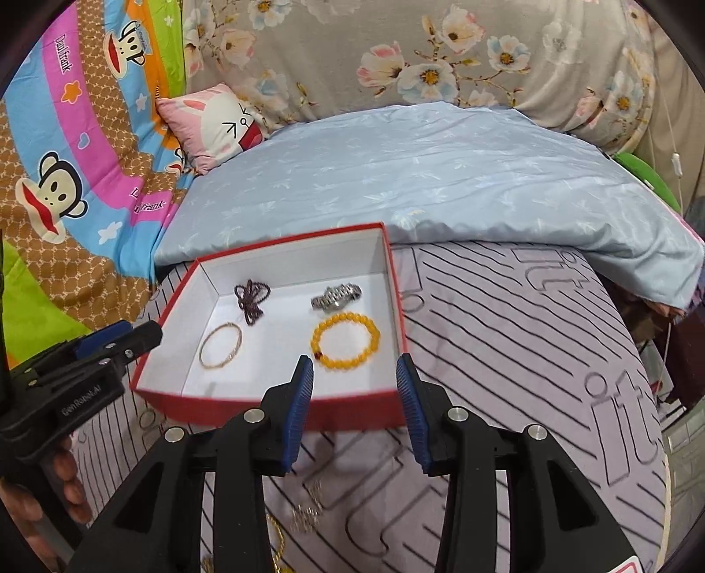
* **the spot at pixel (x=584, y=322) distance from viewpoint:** 20.3 centimeters
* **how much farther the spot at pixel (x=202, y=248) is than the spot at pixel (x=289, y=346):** 12.0 centimeters
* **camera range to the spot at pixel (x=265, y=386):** 22.7 centimeters
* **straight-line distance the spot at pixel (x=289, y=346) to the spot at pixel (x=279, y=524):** 16.5 centimeters
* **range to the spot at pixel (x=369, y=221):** 32.6 centimeters
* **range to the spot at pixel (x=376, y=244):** 28.4 centimeters
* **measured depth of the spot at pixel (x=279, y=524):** 14.0 centimeters
